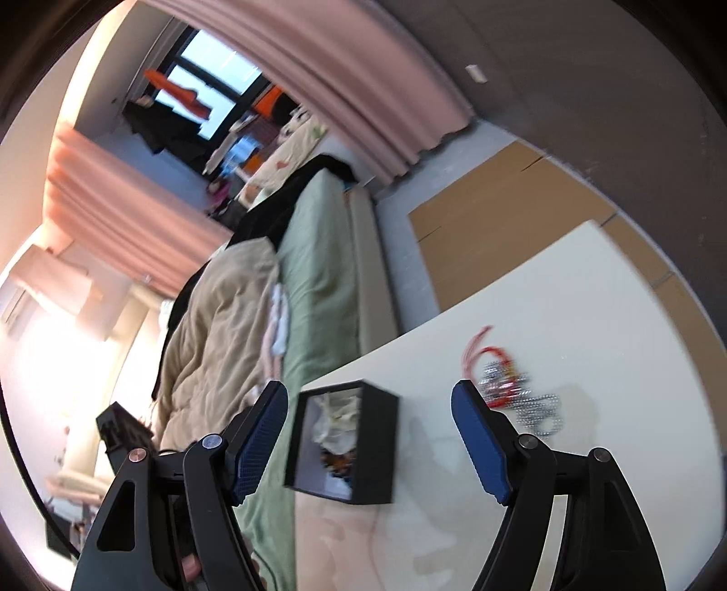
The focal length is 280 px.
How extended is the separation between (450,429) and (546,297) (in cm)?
14.5

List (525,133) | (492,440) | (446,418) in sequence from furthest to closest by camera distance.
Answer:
1. (525,133)
2. (446,418)
3. (492,440)

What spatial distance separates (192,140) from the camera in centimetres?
155.5

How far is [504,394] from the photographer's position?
7.84 inches

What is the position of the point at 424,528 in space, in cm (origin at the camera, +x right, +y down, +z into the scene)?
(4.9, 18.7, 18.6)

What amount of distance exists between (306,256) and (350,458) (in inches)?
22.07

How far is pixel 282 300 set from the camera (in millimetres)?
624

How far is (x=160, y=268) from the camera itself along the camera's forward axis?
1805mm

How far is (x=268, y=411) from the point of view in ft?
0.31

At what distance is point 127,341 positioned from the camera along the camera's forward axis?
1648 millimetres

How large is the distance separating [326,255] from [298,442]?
1.774ft

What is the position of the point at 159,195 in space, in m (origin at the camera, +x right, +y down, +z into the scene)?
(-1.409, -0.793, 1.382)

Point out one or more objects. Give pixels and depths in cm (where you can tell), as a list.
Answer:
- box [373,436]: 23.2 cm
- red cord [486,355]
- silver chain [531,407]

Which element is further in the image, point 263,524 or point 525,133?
point 525,133

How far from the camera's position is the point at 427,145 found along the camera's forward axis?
134.3 centimetres

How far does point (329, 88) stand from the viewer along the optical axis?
104.9cm

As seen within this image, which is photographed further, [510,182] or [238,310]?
[510,182]

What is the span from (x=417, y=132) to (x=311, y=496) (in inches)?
62.83
